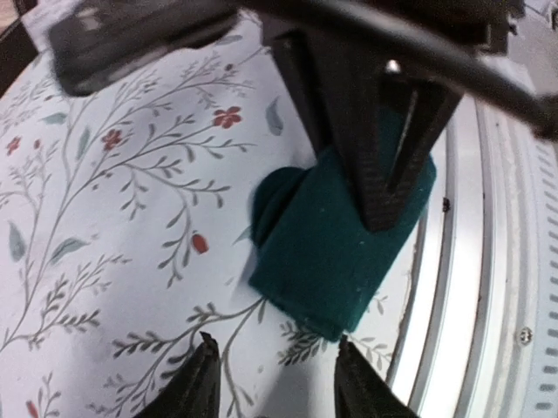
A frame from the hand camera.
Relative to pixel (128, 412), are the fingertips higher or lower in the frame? higher
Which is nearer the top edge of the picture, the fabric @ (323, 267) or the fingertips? the fabric @ (323, 267)
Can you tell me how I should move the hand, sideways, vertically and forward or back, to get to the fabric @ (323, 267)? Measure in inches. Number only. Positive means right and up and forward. (+0.6, +1.1, +0.6)
